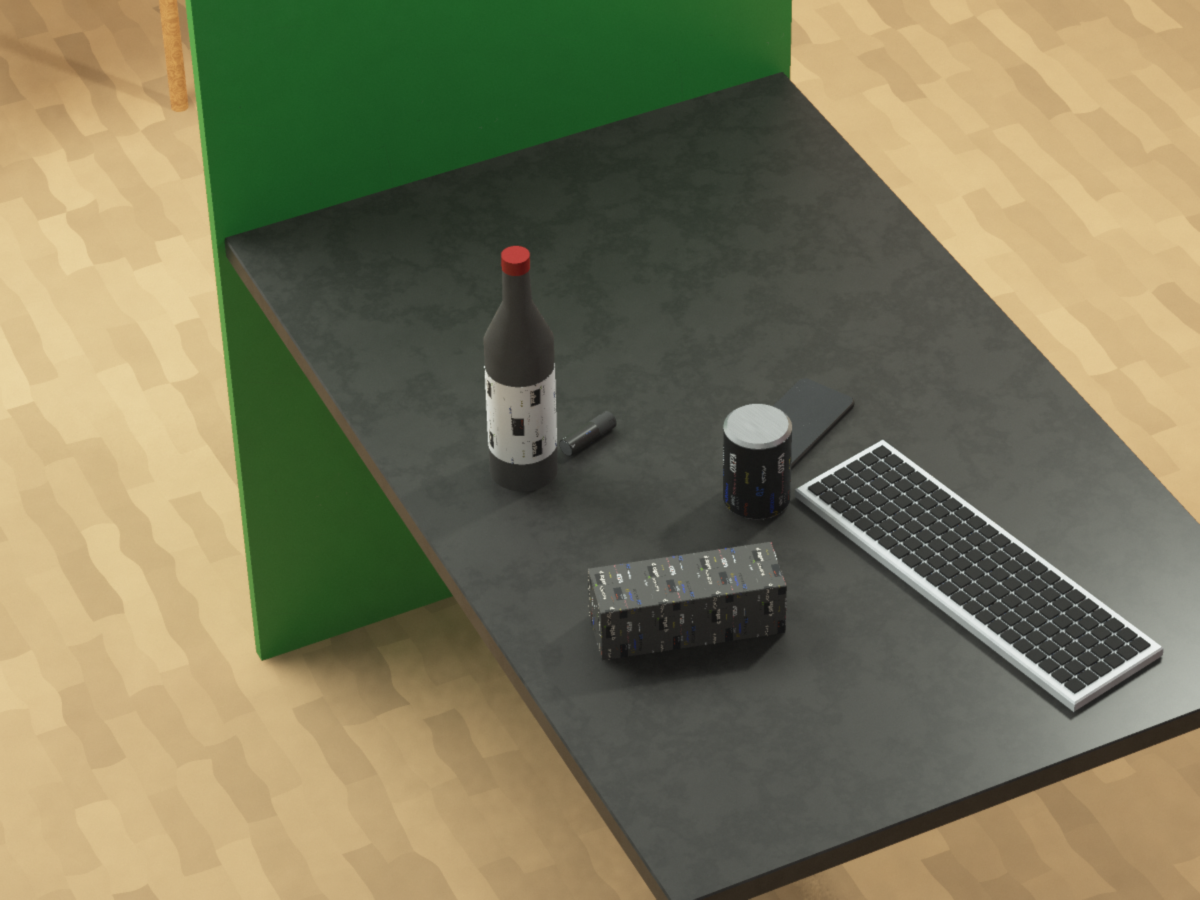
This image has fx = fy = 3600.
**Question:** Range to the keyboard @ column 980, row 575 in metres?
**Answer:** Roughly 3.83 m

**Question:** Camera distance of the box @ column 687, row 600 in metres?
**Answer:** Roughly 3.74 m

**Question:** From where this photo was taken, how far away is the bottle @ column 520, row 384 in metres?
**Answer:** Roughly 3.87 m

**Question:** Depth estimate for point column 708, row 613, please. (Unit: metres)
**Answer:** Roughly 3.75 m

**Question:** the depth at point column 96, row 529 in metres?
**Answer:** Roughly 4.99 m

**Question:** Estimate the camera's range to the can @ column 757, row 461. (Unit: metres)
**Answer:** Roughly 3.87 m

